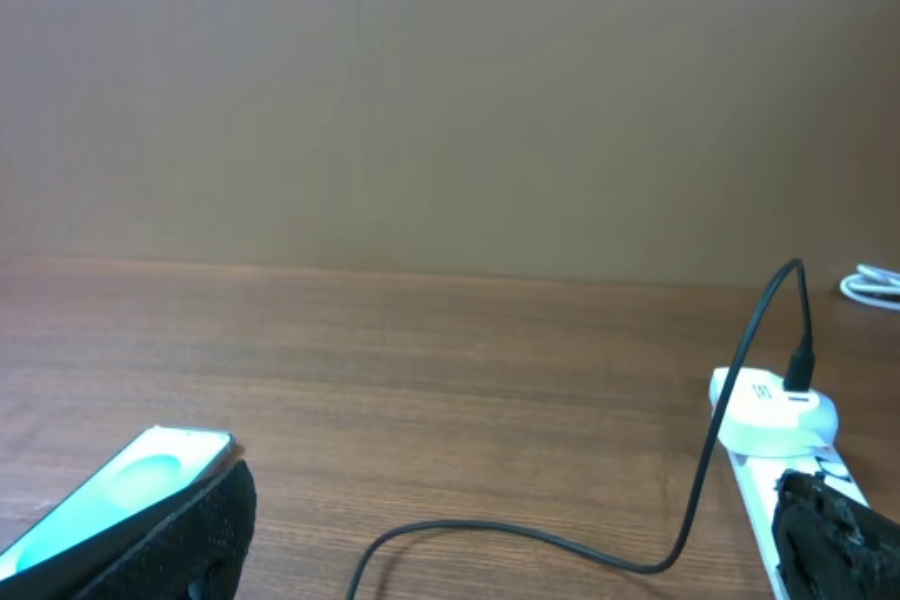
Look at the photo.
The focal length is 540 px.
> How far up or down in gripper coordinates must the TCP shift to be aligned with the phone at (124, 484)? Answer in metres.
Down 0.170 m
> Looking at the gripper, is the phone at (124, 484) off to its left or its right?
Left
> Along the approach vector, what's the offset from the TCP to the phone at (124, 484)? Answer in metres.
0.179 m
